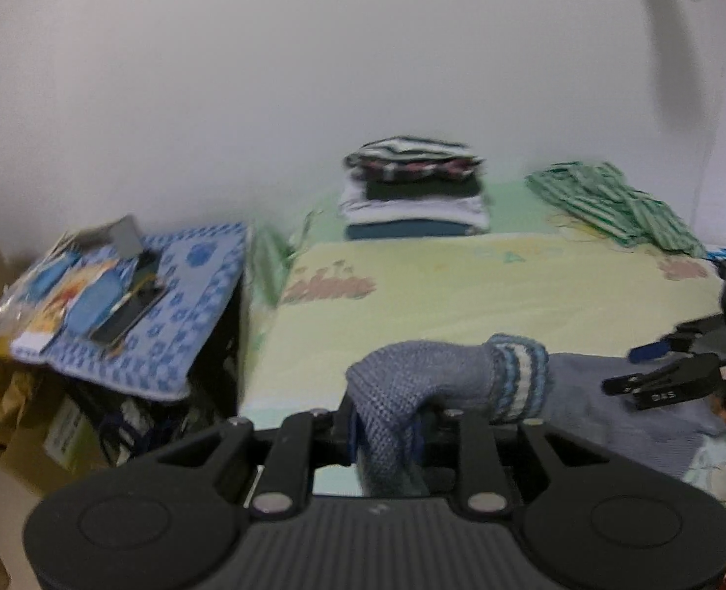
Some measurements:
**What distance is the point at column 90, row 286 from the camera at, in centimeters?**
around 60.5cm

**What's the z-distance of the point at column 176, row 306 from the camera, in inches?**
around 22.8in

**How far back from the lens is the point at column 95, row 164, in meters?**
around 0.761m

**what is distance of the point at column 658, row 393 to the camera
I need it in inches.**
around 9.3in

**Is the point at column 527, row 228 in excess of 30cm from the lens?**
yes

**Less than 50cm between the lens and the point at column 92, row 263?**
no

